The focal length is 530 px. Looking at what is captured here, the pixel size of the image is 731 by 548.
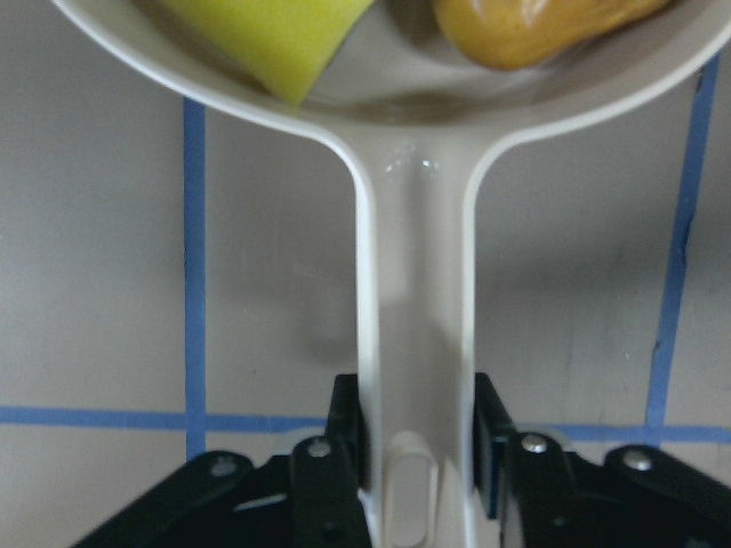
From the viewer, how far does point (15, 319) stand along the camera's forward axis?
0.258 metres

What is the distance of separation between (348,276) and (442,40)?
119 mm

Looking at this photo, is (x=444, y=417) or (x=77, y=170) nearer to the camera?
(x=444, y=417)

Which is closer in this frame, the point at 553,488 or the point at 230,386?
the point at 553,488

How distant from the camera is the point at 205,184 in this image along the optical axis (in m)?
0.252

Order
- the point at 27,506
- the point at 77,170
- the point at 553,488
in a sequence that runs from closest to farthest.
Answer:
1. the point at 553,488
2. the point at 77,170
3. the point at 27,506

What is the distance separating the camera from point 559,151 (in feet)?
0.846

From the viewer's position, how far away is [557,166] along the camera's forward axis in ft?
0.850

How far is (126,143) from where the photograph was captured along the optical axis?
0.812 ft

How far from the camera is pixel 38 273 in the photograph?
0.837 ft

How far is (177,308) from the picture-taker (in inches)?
10.28

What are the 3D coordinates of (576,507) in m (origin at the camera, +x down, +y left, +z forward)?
(0.040, -0.034, 0.091)

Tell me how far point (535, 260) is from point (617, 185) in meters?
0.054

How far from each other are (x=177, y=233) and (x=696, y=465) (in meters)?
0.297

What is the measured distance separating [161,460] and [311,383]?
8.7 centimetres

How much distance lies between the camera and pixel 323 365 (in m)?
0.269

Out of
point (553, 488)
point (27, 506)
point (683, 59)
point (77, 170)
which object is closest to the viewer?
point (553, 488)

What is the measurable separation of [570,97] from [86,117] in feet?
0.689

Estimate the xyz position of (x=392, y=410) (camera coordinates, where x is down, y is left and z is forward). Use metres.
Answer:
(0.039, -0.005, 0.149)

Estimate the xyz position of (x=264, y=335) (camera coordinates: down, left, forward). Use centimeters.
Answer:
(3.1, 5.5, 26.5)

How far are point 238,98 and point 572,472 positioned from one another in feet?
0.402

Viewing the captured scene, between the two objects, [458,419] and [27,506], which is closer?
[458,419]

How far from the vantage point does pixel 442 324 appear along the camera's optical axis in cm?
14.9
